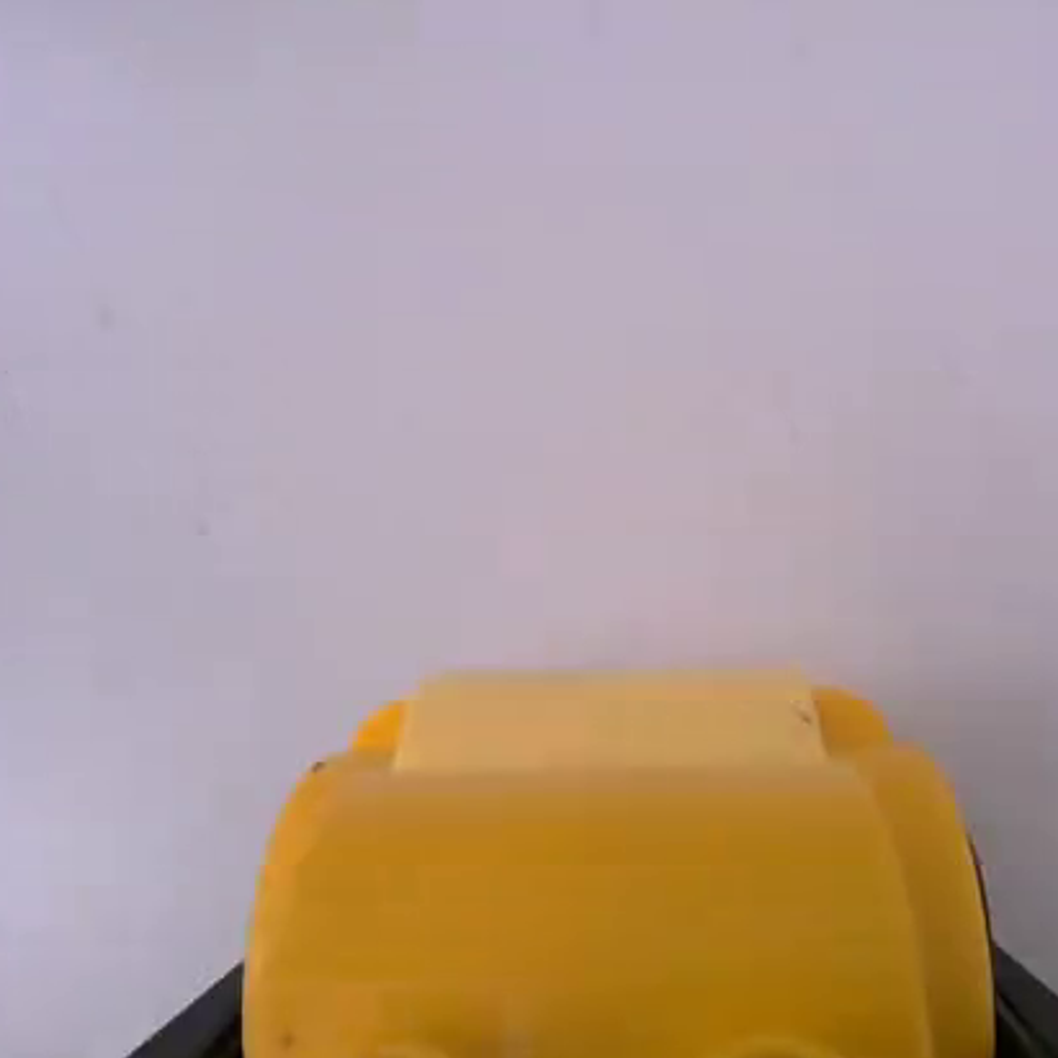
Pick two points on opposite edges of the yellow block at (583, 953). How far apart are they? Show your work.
True span ~ 4.9 cm
Edge pixels: (248, 953), (989, 953)
Apparent span = 989 - 248 = 741 px
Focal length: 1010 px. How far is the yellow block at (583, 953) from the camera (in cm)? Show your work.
Depth = focal length * true span / apparent span = 1010 * 4.9 / 741 = 6.7 cm
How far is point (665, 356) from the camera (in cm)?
12.1
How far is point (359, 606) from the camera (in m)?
0.12
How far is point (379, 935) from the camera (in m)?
0.06
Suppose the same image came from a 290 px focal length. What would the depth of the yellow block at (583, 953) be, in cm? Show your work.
Depth = focal length * true span / apparent span = 290 * 4.9 / 741 = 1.9 cm
